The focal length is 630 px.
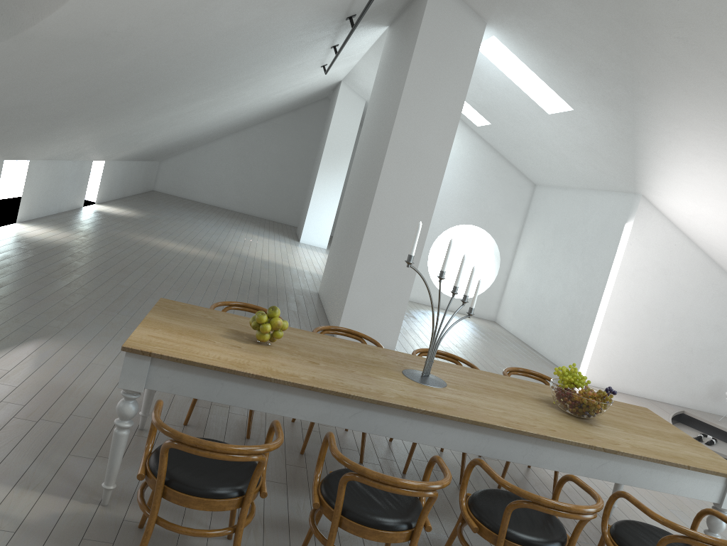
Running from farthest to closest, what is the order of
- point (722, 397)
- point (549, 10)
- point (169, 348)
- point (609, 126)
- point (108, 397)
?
1. point (722, 397)
2. point (609, 126)
3. point (549, 10)
4. point (108, 397)
5. point (169, 348)

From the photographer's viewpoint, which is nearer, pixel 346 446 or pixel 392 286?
pixel 346 446

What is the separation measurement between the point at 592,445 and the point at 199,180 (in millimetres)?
17548

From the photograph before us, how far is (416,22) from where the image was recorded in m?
7.13

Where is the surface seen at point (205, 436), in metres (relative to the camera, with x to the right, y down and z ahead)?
(-0.99, 1.14, 3.94)

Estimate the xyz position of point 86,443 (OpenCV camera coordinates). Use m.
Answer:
(-1.53, 1.04, 3.47)

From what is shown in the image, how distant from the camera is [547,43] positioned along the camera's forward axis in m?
6.35

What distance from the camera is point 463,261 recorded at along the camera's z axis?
140 inches

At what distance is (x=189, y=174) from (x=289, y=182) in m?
3.03

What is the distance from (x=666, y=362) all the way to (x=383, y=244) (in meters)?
4.47

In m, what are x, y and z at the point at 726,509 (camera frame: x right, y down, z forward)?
(1.97, 1.38, 3.41)

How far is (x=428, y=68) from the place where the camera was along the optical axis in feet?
22.6

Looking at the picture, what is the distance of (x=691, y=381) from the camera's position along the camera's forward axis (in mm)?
8673

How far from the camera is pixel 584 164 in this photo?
28.5ft

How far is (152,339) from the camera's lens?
9.82 ft

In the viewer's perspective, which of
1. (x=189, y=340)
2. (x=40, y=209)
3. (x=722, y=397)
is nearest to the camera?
(x=189, y=340)

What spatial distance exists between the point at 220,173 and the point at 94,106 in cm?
1271

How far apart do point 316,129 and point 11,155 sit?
490 inches

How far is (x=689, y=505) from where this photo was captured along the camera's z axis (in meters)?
5.03

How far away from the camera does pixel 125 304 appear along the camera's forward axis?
632 centimetres

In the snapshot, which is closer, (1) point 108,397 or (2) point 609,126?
(1) point 108,397

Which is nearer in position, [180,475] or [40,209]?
[180,475]

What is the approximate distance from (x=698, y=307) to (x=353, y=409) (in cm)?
716
